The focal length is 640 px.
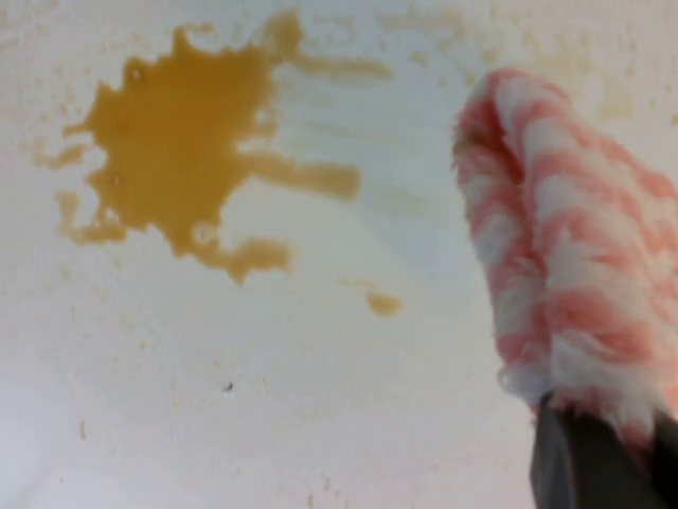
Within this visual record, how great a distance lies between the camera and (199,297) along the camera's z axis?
313 millimetres

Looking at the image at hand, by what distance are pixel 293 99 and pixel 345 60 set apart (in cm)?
3.0

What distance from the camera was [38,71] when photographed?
340 mm

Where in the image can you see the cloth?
[572,276]

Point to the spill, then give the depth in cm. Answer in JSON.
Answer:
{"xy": [179, 158], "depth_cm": 31.9}

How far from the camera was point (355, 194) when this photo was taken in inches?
11.66

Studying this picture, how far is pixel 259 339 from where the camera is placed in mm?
305

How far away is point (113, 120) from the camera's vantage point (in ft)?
1.08

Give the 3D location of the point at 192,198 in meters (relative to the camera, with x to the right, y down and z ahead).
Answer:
(-0.068, -0.031, 0.316)

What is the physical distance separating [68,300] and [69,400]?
51 millimetres

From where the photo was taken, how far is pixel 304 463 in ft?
0.97

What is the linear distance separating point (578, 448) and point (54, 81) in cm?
32.6

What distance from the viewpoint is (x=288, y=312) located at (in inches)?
11.89

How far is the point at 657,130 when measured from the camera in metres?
0.28

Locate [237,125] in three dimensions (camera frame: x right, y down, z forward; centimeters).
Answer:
(-4.5, -6.7, 31.2)

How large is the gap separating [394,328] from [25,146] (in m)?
0.22
